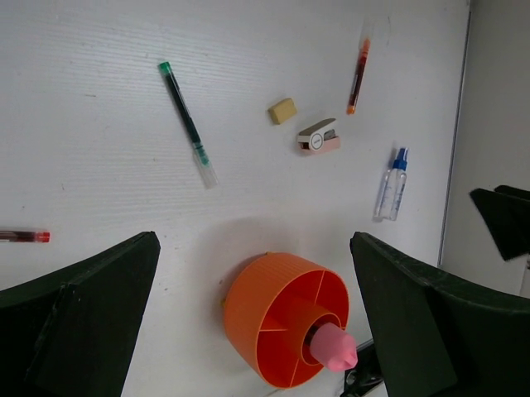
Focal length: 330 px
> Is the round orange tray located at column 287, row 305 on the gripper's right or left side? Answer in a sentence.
The lateral correction needed for the round orange tray located at column 287, row 305 is to the right.
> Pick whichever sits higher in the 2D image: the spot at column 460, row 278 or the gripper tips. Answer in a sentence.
The gripper tips are higher in the 2D image.
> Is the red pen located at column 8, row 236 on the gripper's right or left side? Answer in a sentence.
The lateral correction needed for the red pen located at column 8, row 236 is to the left.
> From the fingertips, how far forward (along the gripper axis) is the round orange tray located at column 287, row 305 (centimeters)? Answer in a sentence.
The fingertips would draw level with the round orange tray located at column 287, row 305 after a forward move of 6.1 centimeters.
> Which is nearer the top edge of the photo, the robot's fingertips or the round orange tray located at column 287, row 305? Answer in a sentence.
The robot's fingertips are closer to the top edge than the round orange tray located at column 287, row 305.
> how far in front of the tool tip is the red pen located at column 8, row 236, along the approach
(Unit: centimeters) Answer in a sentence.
Only counting the approach direction, the red pen located at column 8, row 236 is forward of the fingertip plane by 7.0 centimeters.
